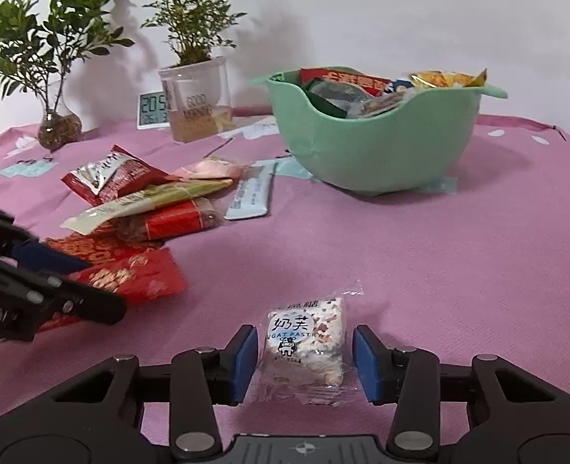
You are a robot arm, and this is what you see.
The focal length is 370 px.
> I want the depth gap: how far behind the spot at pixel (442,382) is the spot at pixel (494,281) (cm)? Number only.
11.5
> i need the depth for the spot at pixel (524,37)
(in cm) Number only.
42.8
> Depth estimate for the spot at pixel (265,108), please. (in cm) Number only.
61.9
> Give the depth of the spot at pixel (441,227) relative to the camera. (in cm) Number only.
25.4
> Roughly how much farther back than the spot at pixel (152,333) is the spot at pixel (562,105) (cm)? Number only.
26.5
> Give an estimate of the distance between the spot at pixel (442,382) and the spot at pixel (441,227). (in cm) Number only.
19.2
